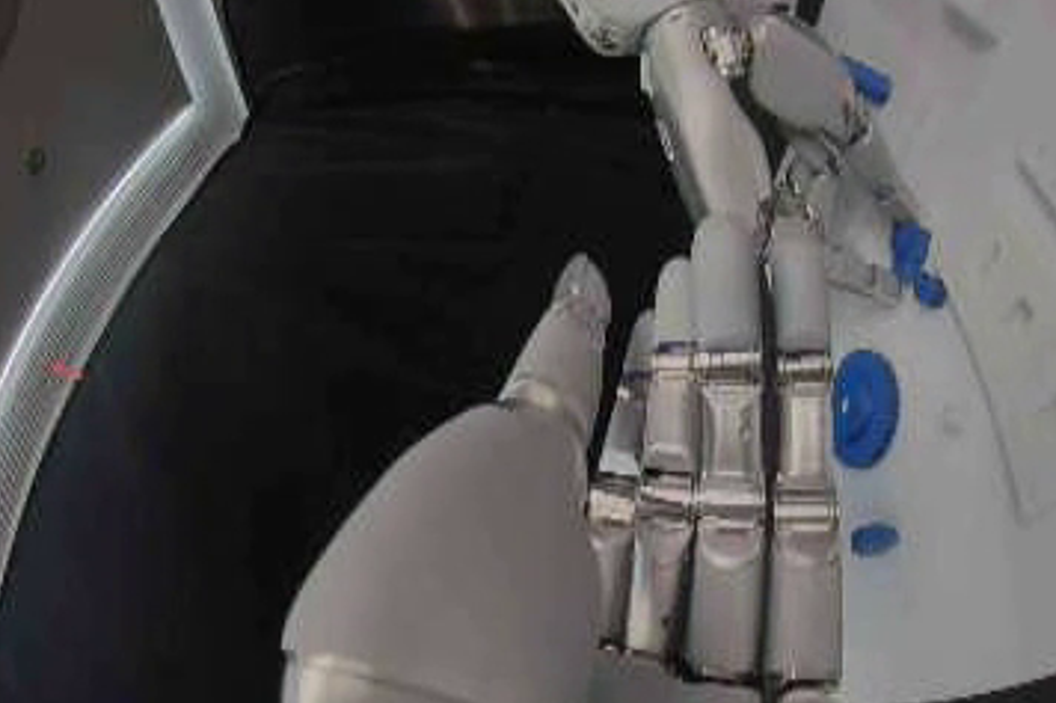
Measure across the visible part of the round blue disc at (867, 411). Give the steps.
Real span ≈ 6.0 cm
Edges: (867, 351), (867, 467)
Span in the image = 467 − 351 = 116 px
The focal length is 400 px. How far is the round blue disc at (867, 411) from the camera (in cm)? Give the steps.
Depth = focal length × real span / span in the image = 400 × 6.0 / 116 = 20.7 cm
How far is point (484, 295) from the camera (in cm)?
91.8
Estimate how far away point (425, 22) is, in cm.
111.9
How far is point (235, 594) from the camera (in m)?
0.614
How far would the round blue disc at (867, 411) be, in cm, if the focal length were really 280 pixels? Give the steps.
Depth = focal length × real span / span in the image = 280 × 6.0 / 116 = 14.5 cm
